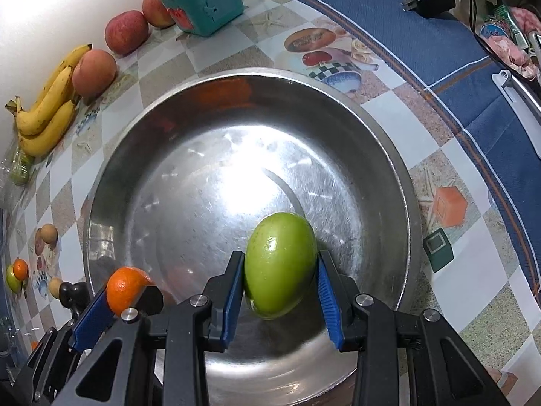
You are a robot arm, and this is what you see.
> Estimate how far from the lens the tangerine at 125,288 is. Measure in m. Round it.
about 0.11 meters
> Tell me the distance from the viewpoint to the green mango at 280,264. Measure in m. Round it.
about 0.10 meters
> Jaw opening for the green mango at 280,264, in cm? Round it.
about 3 centimeters
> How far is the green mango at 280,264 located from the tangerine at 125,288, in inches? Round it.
about 4 inches
